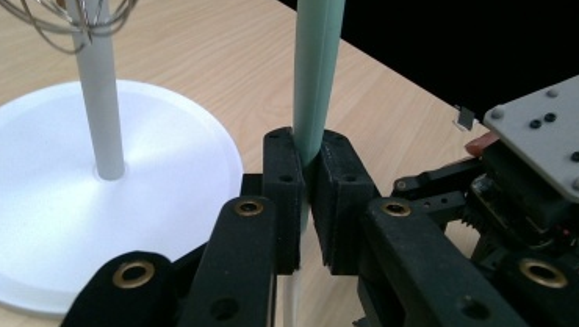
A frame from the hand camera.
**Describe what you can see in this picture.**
Your black gripper jaws hold a long teal-green stick above a light wood-look table, with a round white stand with a post and metal wire loops on the left and part of another mechanical device on the right.

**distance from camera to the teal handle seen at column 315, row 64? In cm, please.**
8.2 centimetres

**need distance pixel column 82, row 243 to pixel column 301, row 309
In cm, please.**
15.7 centimetres

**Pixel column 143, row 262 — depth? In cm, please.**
6.1 centimetres

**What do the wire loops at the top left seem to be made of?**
The wire loops seem to be made of metal.

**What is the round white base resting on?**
The round white base is resting on a light wood-look tabletop.

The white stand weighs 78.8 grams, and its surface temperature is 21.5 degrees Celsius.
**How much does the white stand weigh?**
The white stand weighs 78.8 grams.

